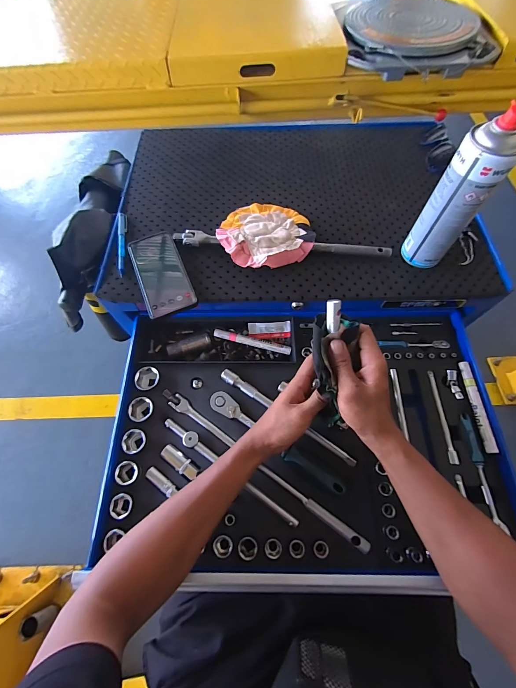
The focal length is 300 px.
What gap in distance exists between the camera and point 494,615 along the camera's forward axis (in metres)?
0.315

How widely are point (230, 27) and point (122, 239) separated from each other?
1.948 feet

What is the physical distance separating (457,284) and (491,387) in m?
1.227

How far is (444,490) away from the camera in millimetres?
351

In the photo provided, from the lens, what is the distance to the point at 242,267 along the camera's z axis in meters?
0.489

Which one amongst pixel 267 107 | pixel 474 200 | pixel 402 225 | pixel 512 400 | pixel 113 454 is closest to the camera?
pixel 474 200

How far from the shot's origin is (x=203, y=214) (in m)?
0.552

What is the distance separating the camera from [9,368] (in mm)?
1471

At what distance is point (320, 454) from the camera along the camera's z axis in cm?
46.2

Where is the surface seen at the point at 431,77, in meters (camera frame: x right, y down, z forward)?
(0.390, -0.599, 0.662)

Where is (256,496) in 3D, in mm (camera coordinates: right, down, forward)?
(-3, 216, 431)

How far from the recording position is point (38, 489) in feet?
3.877

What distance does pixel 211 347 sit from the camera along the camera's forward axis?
547 millimetres

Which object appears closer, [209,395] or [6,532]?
[209,395]

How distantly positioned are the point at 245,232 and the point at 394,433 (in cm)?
37.5

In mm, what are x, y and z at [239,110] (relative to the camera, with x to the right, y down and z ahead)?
(-48, -607, 760)

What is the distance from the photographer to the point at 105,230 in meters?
0.558

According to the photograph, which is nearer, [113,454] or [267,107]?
[113,454]

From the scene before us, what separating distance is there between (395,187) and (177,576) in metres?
0.699

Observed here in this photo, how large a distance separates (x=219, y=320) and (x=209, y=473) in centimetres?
27.1

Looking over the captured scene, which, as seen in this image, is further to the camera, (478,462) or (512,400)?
(512,400)

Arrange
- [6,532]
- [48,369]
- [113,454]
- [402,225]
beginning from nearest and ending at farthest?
[113,454] < [402,225] < [6,532] < [48,369]

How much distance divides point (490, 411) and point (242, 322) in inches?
16.53
